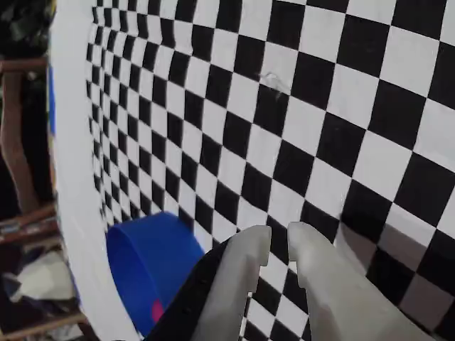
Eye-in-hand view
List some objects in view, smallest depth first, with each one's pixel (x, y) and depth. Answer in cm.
blue plastic cup: [151, 258]; 22.5 cm
wooden chair: [11, 147]; 69.8 cm
white cloth: [48, 277]; 119.4 cm

